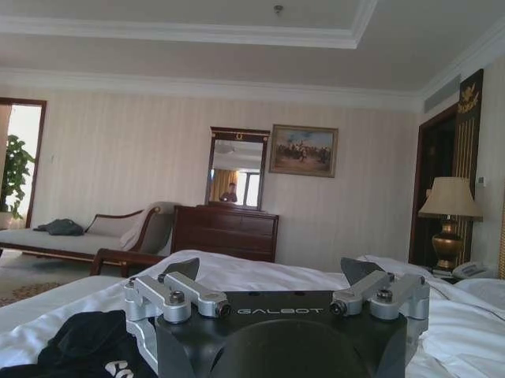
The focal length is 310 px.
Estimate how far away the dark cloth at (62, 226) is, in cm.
355.1
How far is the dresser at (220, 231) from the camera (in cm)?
337.4
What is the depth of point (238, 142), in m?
3.793
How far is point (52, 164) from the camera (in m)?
4.019
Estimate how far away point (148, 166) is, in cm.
392.3
